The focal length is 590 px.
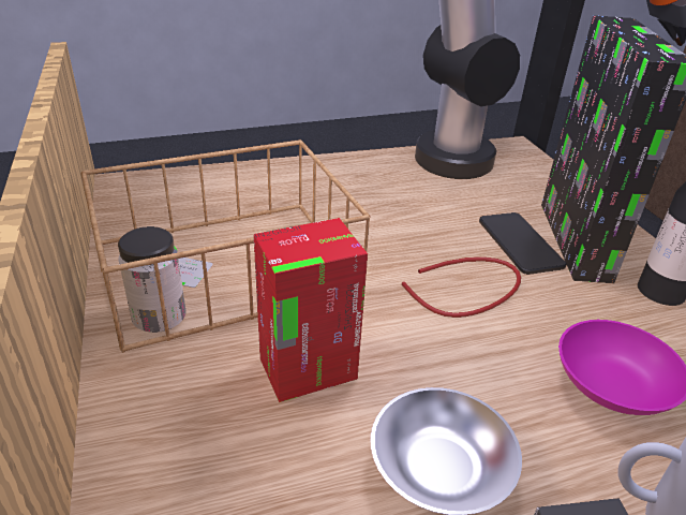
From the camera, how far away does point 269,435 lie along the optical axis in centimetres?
55.9

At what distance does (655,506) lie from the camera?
48.9 centimetres

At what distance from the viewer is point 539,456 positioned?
21.70 inches

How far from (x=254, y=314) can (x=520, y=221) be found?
0.435 m

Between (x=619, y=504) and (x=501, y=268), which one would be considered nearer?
(x=619, y=504)

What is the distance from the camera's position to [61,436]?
19.58 inches

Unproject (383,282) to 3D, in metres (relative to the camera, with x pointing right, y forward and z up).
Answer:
(0.052, 0.759, -0.033)

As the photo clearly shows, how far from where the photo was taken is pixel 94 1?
2463mm

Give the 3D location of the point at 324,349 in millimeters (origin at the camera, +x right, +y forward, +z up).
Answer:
(-18, 574, -89)

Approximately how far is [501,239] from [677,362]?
0.956 feet

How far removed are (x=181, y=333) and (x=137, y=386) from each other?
0.079m

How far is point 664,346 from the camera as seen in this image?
632mm

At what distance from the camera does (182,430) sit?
1.836ft

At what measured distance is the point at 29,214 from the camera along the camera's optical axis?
1.625 ft

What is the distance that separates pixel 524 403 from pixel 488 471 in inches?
4.06

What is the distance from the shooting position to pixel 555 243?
85.4cm

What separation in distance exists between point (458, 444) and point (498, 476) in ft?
0.166

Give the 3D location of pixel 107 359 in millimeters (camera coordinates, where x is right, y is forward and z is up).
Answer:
(-249, 630, -109)

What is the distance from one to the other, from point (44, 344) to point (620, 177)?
62.8 centimetres
